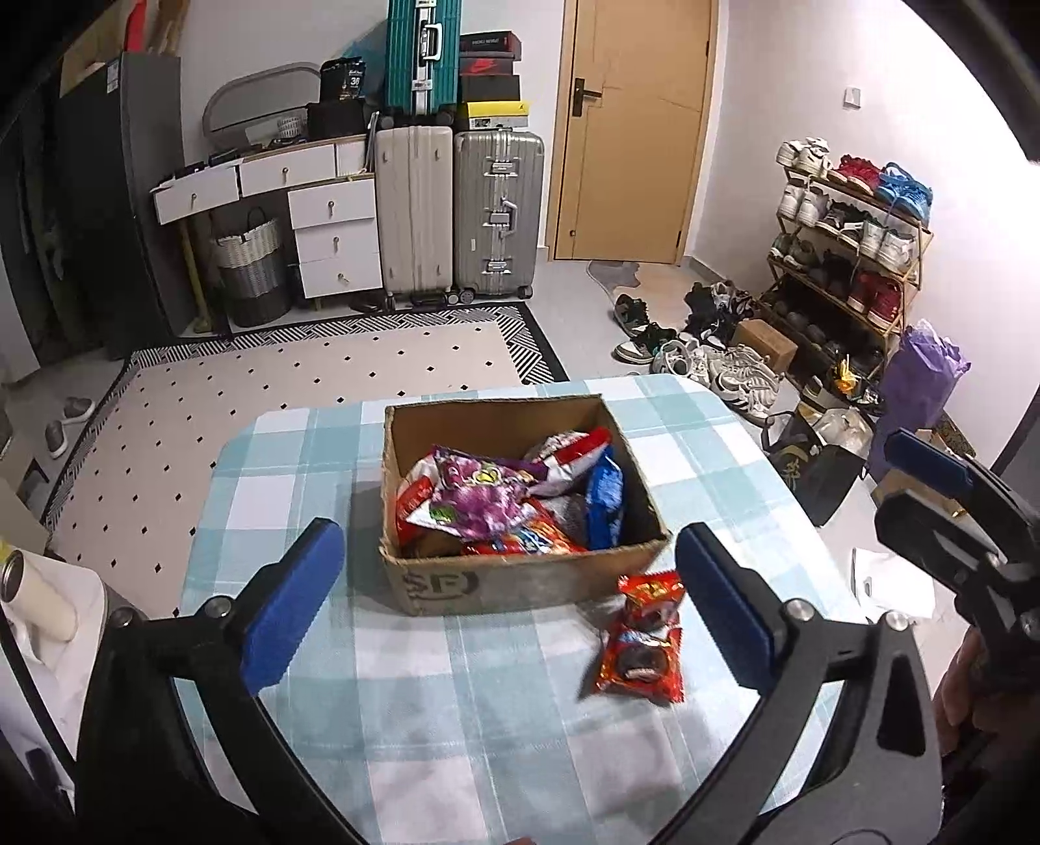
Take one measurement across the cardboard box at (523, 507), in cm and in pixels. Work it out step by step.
Real size ≈ 20.6 cm
Edge pixels: (519, 399), (527, 608)
Size in pixels = √((527 − 519)² + (608 − 399)²) = 209 px
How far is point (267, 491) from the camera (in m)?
0.461
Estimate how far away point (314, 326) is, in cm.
178.2
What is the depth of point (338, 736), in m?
0.252
